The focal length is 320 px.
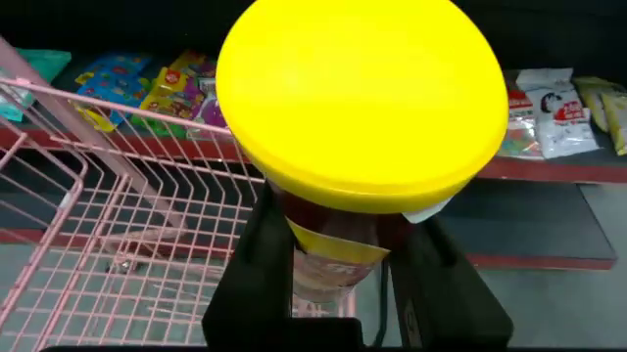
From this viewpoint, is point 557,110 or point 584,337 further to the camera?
point 584,337

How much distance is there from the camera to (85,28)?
2.260 feet

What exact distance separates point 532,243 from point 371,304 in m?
0.555

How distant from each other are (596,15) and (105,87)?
3.518 feet

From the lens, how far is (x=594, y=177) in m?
0.692

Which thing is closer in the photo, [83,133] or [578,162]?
[83,133]

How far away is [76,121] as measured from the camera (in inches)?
15.67

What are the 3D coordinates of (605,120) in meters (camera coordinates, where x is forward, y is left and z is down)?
(0.733, -0.680, -0.144)

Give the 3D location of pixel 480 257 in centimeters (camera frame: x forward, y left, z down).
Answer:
(97.4, -51.4, 23.5)

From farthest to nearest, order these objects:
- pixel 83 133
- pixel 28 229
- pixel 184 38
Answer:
pixel 28 229, pixel 184 38, pixel 83 133

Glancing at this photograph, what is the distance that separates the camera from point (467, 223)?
1014 mm

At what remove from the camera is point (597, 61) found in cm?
80.6

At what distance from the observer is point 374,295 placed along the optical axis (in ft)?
3.163

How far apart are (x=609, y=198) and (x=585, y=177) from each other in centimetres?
71.3

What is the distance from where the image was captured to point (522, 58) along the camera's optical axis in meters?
0.787

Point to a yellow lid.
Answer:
(361, 90)

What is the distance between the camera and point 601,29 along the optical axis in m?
0.737

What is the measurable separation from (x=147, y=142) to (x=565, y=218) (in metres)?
1.278
